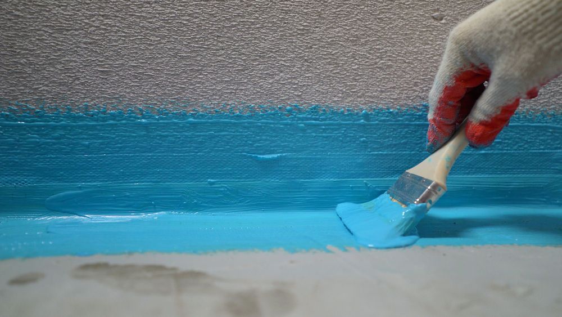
longest side of the metal ferrule at column 415, row 190:
4.9cm.
the paintbrush at column 403, row 200 width across:
5.0cm.
the metal ferrule at column 415, row 190 depth (from camera):
40.0cm.
the paintbrush at column 403, row 200 camera range:
40.4cm.
